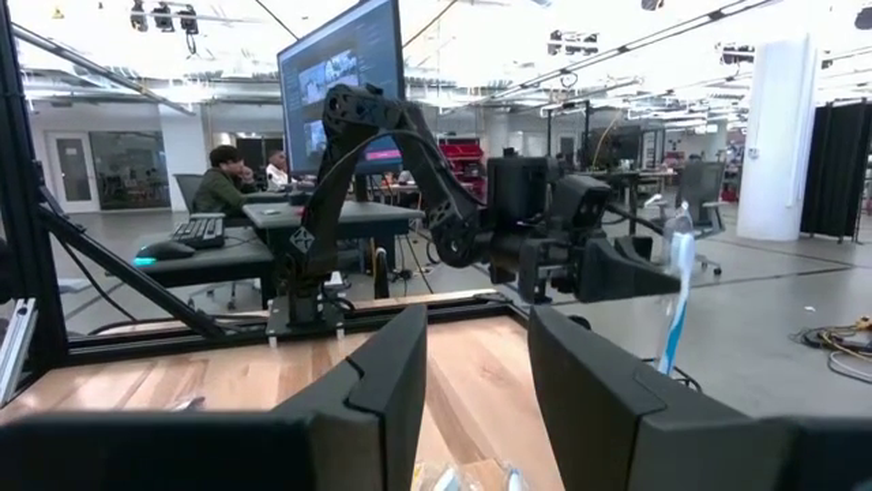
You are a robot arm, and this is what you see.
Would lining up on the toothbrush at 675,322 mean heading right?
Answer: Yes
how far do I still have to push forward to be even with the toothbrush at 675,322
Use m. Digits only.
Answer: 0.213
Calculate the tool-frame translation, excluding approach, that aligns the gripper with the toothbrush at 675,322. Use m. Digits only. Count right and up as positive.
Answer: [0.179, -0.125]
